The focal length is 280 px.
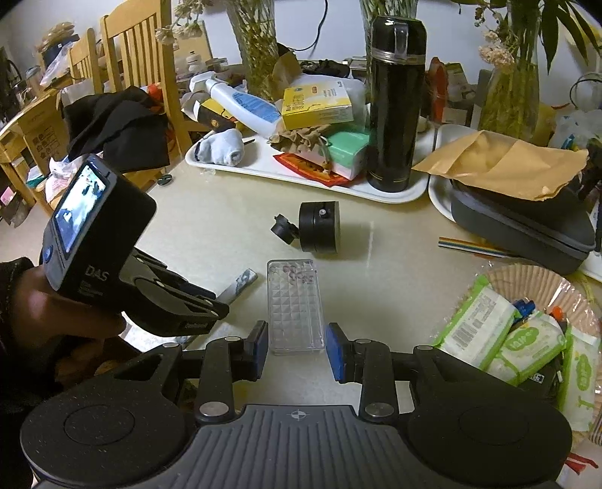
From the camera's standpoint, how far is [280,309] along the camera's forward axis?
0.16 metres

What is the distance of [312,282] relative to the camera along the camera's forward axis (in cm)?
17.0

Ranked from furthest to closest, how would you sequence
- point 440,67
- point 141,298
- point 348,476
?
1. point 440,67
2. point 141,298
3. point 348,476

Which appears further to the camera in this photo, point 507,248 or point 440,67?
point 440,67

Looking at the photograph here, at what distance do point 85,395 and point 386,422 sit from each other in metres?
0.07

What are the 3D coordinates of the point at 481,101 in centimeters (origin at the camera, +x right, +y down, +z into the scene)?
(45.1, -39.1, 50.0)

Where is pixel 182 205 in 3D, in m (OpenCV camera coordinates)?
(-0.186, -0.090, 0.424)

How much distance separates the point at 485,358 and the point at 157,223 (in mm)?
461

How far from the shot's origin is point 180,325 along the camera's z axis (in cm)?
17.8

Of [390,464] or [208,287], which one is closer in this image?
[390,464]

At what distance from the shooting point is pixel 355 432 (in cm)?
4.9

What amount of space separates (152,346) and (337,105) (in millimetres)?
387

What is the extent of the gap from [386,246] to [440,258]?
0.223 feet

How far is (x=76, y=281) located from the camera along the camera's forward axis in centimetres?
11.8

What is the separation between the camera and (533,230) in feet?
0.74

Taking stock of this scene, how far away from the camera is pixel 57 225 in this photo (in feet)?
0.44

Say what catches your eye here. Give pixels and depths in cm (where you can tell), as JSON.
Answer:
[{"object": "clear phone case", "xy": [295, 305]}, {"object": "white tray", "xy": [406, 196], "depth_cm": 35.2}]

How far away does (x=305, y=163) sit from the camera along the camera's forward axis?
429 millimetres
